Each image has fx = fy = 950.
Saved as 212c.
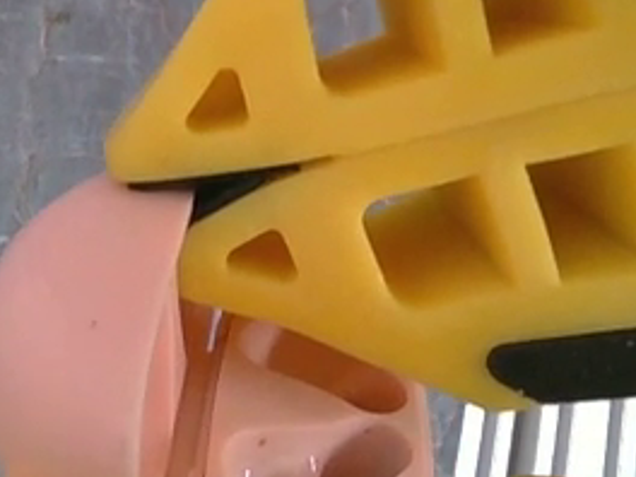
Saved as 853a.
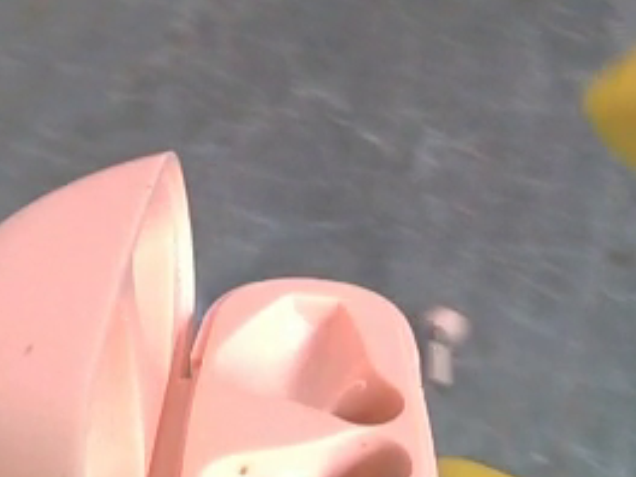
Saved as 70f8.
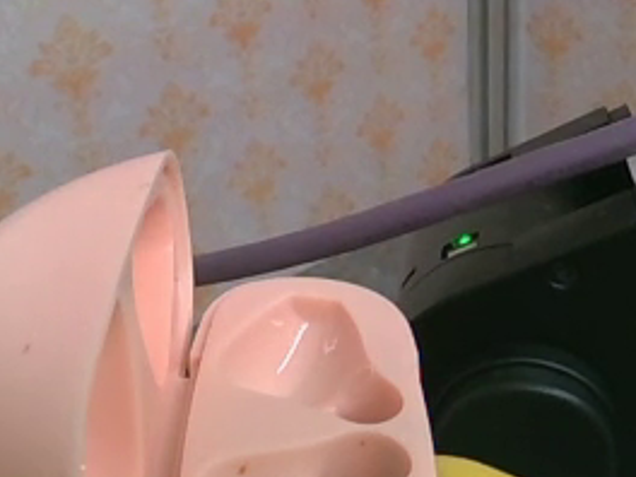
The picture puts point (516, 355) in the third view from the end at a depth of 3in.
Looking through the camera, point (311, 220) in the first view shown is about 3in away.
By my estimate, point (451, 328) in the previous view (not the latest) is 16in from the camera.
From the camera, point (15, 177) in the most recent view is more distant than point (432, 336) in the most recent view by 16in.
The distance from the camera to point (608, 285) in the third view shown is 7in.
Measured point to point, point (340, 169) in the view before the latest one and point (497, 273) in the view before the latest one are 4in apart.
